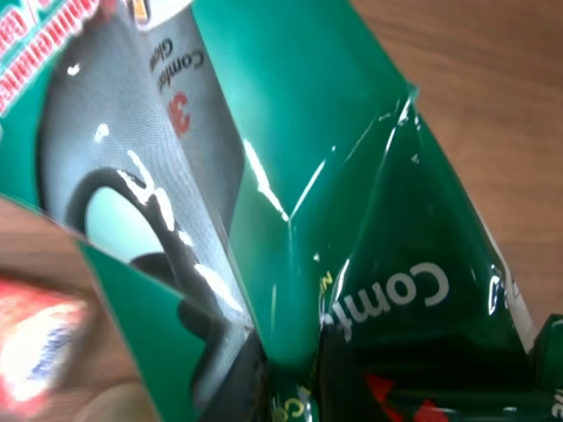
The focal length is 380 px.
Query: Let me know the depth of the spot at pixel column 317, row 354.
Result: The camera is 0.077 m from the spot at pixel column 317, row 354.
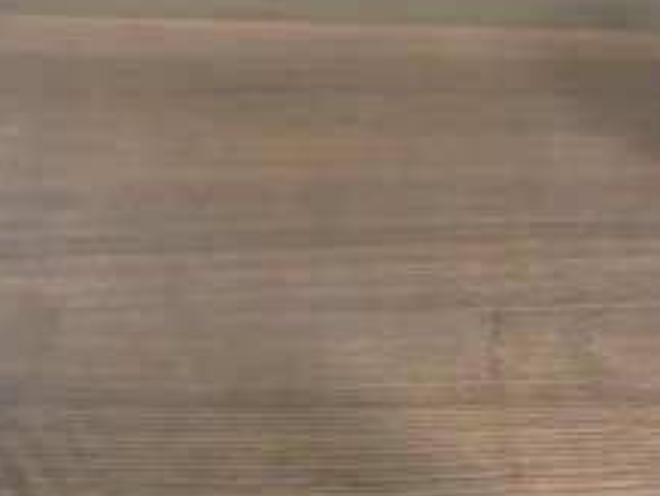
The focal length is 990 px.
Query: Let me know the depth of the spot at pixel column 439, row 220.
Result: The camera is 0.442 m from the spot at pixel column 439, row 220.
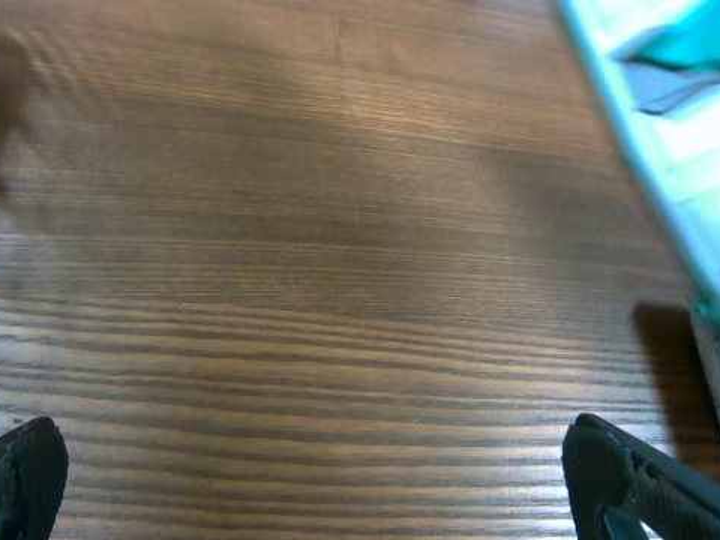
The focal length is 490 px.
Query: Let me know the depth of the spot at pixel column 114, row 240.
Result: The camera is 0.206 m from the spot at pixel column 114, row 240.
